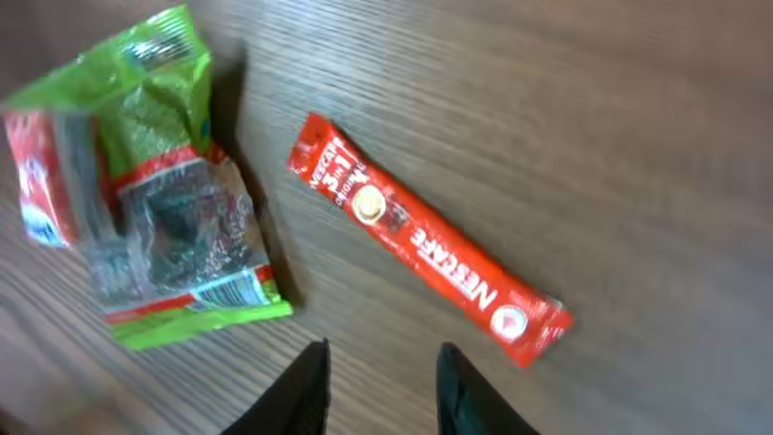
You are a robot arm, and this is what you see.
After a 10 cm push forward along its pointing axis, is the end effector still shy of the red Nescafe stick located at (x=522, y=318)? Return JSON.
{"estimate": false}
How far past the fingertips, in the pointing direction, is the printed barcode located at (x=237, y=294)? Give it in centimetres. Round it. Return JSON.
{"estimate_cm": 10}
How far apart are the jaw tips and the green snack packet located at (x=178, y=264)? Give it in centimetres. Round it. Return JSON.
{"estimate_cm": 16}
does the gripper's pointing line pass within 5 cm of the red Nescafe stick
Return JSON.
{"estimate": false}
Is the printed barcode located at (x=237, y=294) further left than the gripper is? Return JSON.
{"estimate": true}
